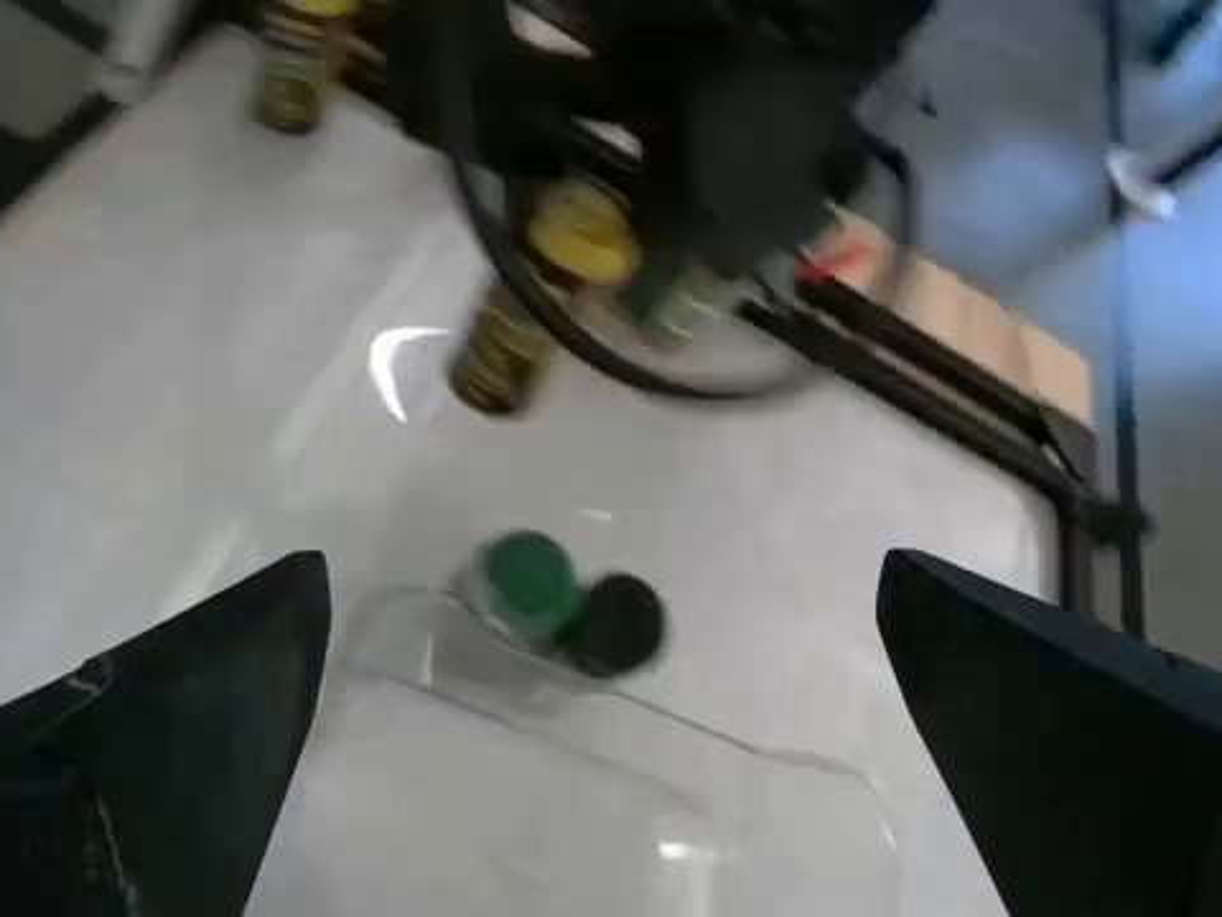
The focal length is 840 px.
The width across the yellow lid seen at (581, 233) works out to 5 centimeters.
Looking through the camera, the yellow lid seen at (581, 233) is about 32 centimeters away.
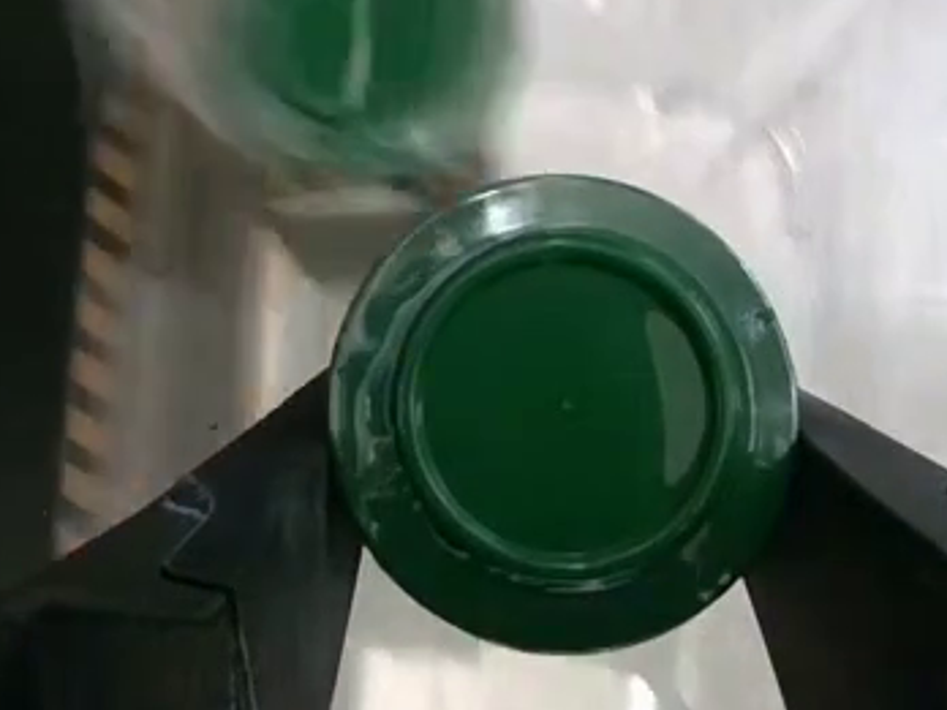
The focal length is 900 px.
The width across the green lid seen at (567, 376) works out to 4 centimeters.
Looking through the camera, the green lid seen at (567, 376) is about 8 centimeters away.
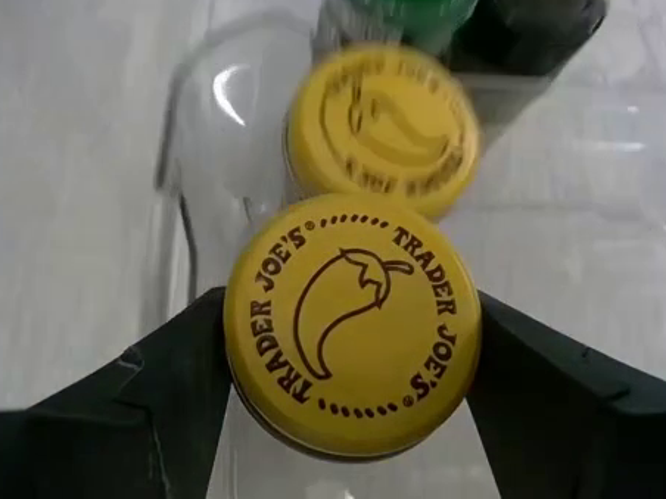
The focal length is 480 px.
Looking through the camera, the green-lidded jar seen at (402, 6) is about 14 centimeters away.
